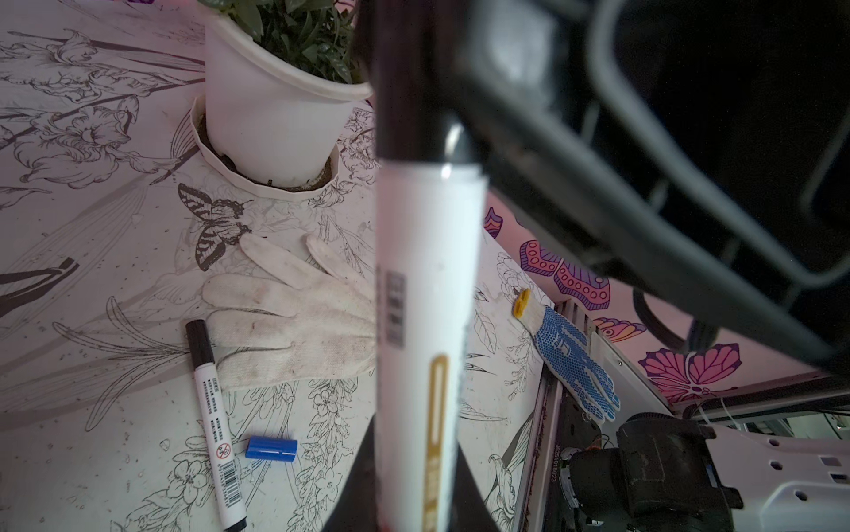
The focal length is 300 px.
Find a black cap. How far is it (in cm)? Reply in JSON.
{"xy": [196, 327], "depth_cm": 22.9}
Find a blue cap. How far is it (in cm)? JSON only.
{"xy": [264, 447], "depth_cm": 21.7}
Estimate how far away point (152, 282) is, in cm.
23.8
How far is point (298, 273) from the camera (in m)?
0.302
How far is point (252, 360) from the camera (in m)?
0.244
